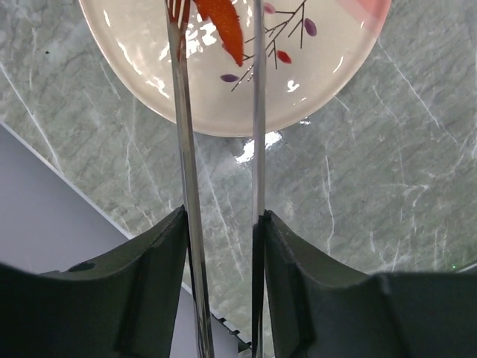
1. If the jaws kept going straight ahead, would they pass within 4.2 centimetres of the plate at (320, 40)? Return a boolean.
False
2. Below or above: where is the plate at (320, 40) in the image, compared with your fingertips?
Above
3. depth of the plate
Around 21 centimetres
